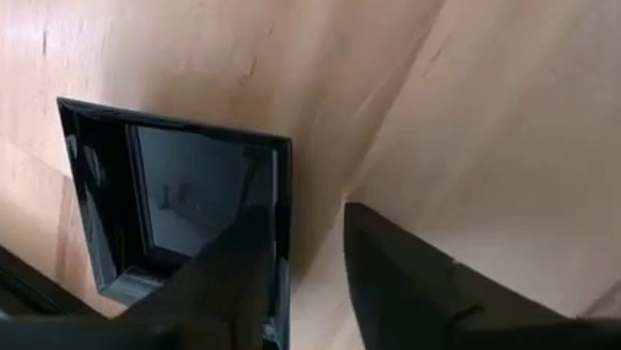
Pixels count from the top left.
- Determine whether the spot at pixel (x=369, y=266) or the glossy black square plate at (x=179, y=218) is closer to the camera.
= spot at pixel (x=369, y=266)
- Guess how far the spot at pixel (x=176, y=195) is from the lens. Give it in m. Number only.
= 0.120
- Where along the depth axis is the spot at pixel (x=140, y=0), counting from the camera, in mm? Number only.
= 105
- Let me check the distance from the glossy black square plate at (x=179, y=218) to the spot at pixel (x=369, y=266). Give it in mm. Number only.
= 57
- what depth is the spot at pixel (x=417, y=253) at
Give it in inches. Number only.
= 3.2
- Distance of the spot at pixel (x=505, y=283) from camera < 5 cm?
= No.
